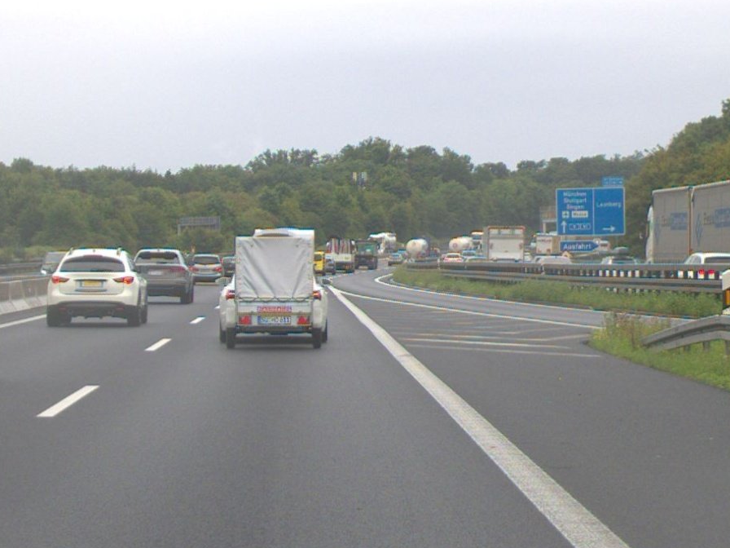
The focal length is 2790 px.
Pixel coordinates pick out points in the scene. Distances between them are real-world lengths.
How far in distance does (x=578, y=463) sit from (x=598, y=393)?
10.1m

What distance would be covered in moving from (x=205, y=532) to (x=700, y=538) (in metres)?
2.75

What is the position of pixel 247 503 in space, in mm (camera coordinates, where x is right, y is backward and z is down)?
(-714, -16907, 1383)

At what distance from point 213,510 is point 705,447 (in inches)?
260

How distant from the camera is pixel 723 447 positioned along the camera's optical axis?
22068mm

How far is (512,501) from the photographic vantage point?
56.7ft

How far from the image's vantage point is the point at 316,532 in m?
15.1

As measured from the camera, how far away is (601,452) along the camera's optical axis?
21.3m

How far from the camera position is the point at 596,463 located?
2029 cm

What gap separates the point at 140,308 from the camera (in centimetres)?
5690

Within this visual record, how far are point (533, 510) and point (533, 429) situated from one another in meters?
7.55

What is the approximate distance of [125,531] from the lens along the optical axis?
1511cm

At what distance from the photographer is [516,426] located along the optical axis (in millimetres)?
24855

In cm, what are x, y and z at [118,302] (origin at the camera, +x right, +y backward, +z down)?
(-504, -5706, 57)

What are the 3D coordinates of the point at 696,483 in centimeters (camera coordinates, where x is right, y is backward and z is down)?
(221, -1872, 139)

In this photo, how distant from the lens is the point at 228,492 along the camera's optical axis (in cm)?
1774
